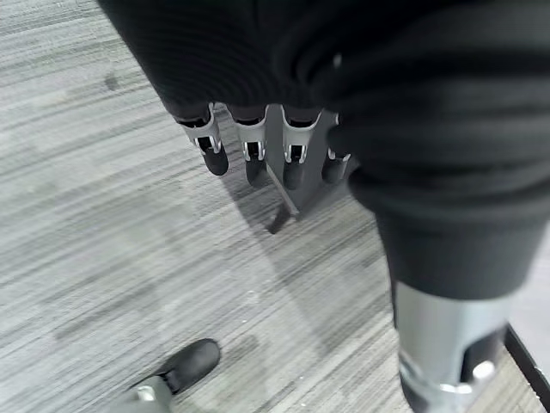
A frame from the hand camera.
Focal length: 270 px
Pixel [114, 376] appears at a camera distance of 47.8 cm.
From the viewpoint of this photo, pixel [128, 42] is 6.8 cm away.
The estimated distance from pixel [381, 284] to pixel [328, 176] is 58.3 cm.
Of pixel [37, 292] and pixel [328, 176], the more distant from the viewpoint is pixel [37, 292].
Checking pixel [381, 284] against pixel [168, 347], the one with less depth is pixel [168, 347].
